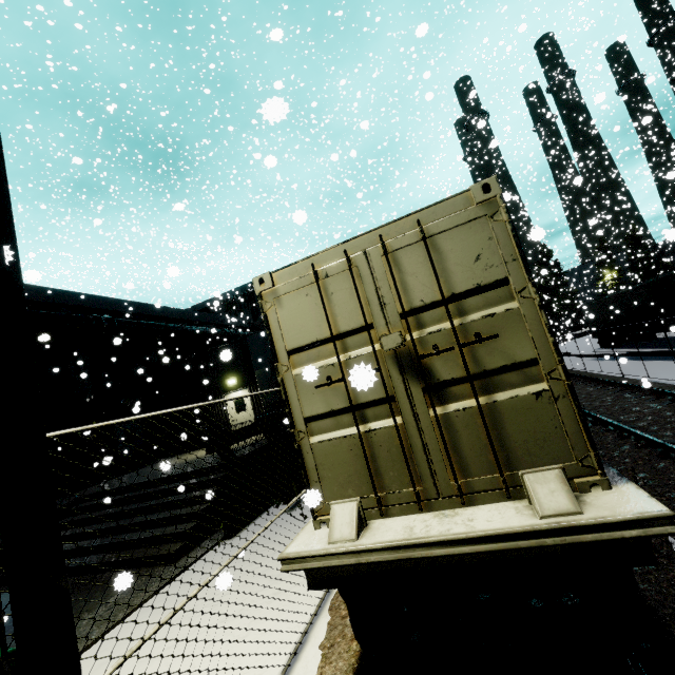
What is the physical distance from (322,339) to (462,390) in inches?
55.7

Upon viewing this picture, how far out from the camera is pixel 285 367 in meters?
3.54

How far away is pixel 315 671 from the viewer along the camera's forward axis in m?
3.66

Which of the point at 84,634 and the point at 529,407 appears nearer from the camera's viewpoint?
the point at 529,407

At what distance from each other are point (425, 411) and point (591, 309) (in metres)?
29.7

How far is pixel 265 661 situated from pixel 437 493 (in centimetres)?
318

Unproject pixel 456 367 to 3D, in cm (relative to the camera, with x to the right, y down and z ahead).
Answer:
(105, 27, 299)

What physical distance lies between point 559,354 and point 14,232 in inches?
156

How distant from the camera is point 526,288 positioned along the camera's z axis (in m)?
2.81

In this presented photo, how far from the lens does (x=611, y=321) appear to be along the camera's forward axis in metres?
23.2

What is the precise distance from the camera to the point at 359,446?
326 centimetres

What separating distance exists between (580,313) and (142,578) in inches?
2715

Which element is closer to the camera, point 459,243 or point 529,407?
point 529,407

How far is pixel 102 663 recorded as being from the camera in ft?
15.8

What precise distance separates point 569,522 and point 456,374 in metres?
1.27

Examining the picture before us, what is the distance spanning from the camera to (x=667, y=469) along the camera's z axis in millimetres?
5500

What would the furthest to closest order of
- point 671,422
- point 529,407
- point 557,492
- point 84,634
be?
point 671,422 → point 84,634 → point 529,407 → point 557,492

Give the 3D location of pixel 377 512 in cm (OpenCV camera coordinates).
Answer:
(37, 164, 316)

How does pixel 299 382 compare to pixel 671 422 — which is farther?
pixel 671 422

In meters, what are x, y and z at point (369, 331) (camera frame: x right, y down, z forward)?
(0.31, -0.06, 3.21)

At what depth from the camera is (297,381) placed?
3506 millimetres

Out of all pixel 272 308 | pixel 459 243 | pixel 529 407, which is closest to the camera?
pixel 529 407

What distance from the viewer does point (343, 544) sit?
285 cm
